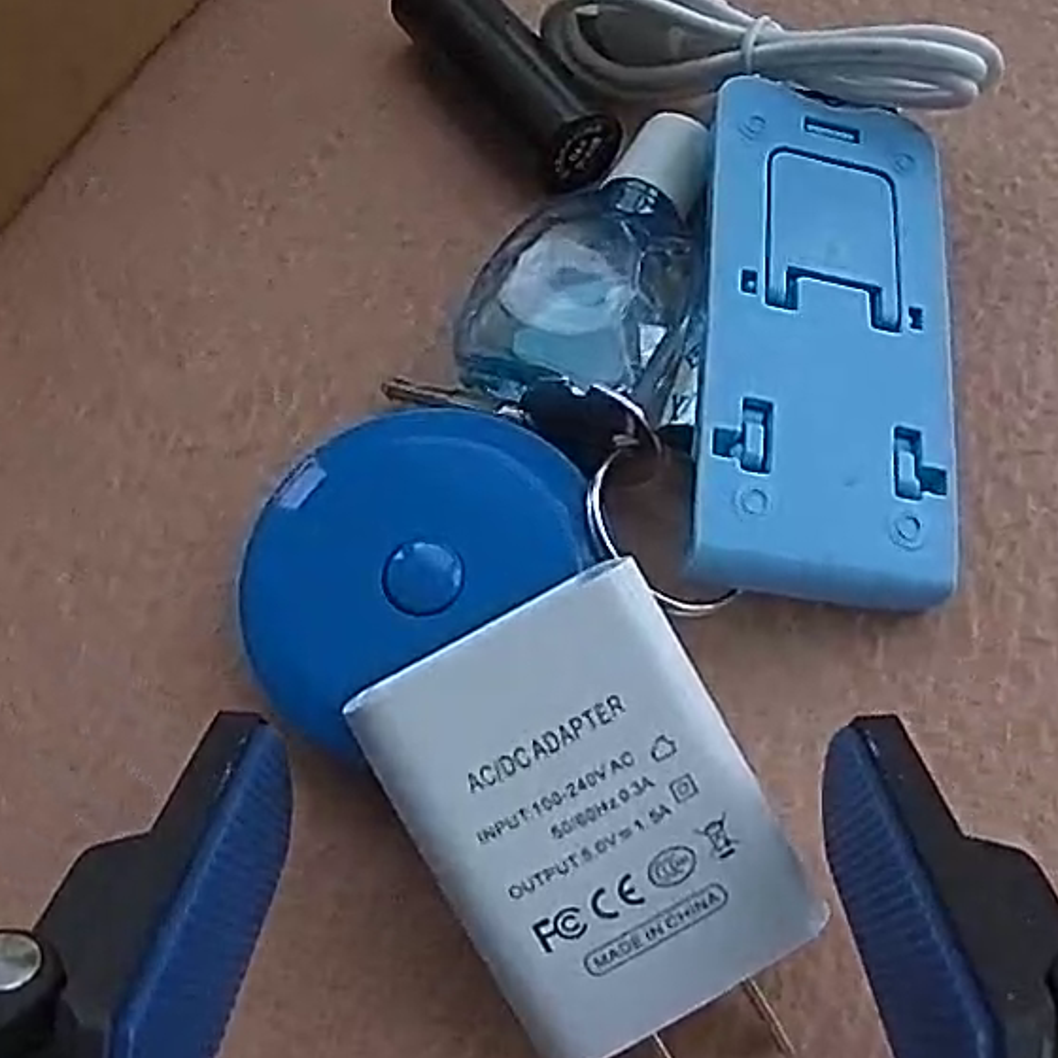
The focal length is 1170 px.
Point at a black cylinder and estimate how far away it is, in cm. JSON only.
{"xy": [446, 6], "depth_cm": 19.4}
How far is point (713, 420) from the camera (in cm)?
14.6
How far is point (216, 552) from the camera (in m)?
0.164
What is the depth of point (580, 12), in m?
0.191
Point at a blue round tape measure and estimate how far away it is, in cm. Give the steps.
Pixel: (414, 526)
Edges: (257, 677), (534, 435)
Span in the image = √((534 − 257)² + (677 − 435)²) = 368 px
Real span ≈ 4.7 cm
Depth = focal length × real span ÷ span in the image = 1170 × 4.7 ÷ 368 = 14.9 cm
